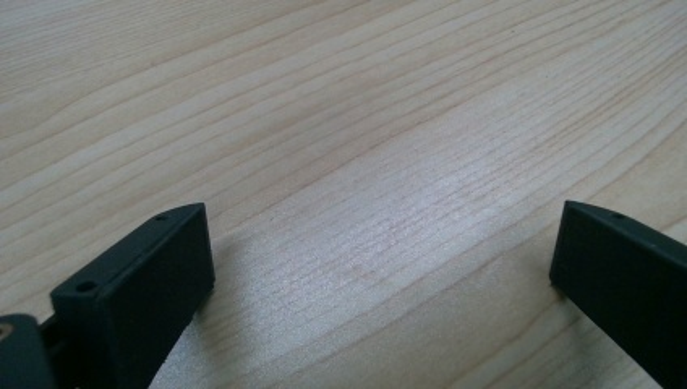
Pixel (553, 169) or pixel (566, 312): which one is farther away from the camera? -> pixel (553, 169)
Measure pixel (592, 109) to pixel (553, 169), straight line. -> about 3.9 cm
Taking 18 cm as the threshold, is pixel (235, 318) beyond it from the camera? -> no
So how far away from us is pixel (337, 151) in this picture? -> about 14.4 cm
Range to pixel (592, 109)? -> about 15.3 cm
